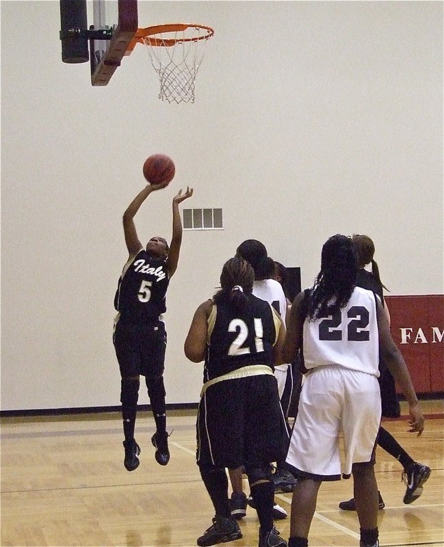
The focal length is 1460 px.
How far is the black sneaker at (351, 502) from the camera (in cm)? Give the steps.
Edge pixels: (340, 509), (382, 498)
Actual size parallel to the image plane ≈ 29.1 cm
Size in the image = √((382 − 340)² + (509 − 498)²) = 43 px
Depth = focal length × actual size / size in the image = 1460 × 29.1 / 43 = 988.0 cm
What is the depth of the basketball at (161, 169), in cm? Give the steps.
Edge pixels: (142, 169), (175, 169)
Actual size parallel to the image plane ≈ 23.3 cm
Size in the image = 175 − 142 = 33 px
Depth = focal length × actual size / size in the image = 1460 × 23.3 / 33 = 1030.8 cm
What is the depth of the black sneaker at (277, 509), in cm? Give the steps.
Edge pixels: (248, 497), (286, 517)
Actual size parallel to the image plane ≈ 27.2 cm
Size in the image = √((286 − 248)² + (517 − 497)²) = 43 px
Depth = focal length × actual size / size in the image = 1460 × 27.2 / 43 = 923.5 cm
